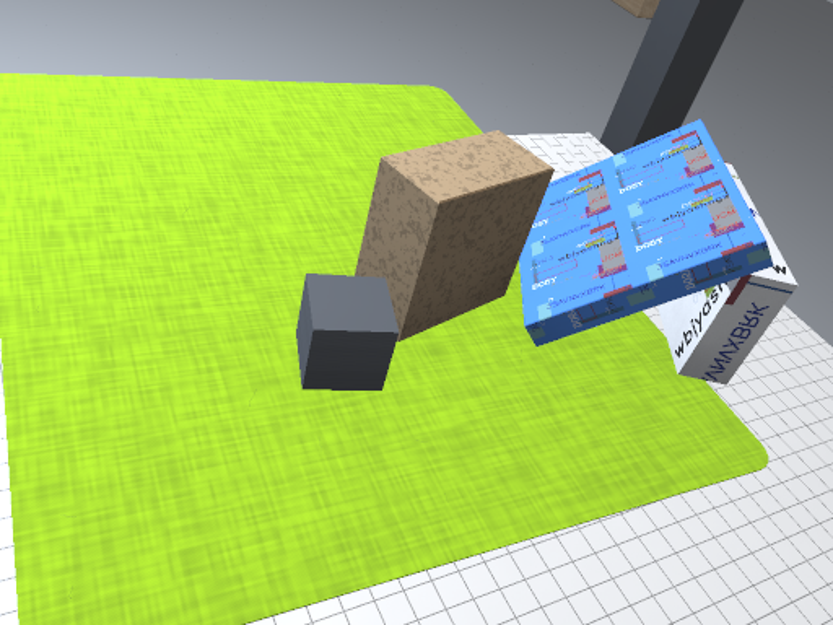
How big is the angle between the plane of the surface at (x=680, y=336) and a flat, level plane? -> 90 degrees
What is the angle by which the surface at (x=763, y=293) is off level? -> 90 degrees
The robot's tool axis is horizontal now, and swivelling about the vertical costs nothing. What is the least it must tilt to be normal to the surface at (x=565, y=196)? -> 48 degrees
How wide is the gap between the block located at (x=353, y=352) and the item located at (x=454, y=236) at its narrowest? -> 10 mm
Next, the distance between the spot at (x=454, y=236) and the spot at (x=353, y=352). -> 77 mm
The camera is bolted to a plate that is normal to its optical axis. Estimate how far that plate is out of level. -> 51 degrees
